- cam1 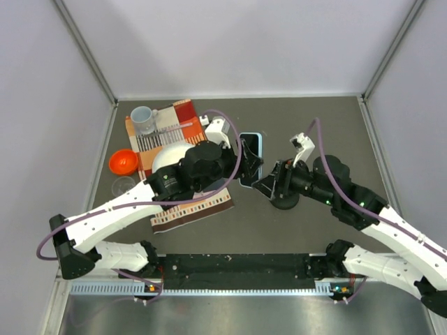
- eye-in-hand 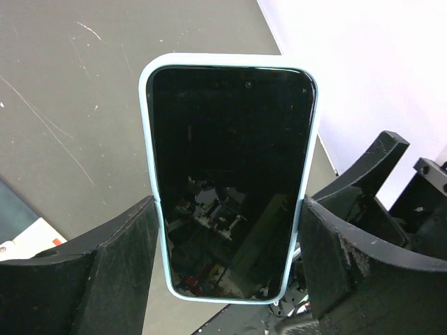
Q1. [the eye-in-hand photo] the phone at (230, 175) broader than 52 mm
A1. Yes

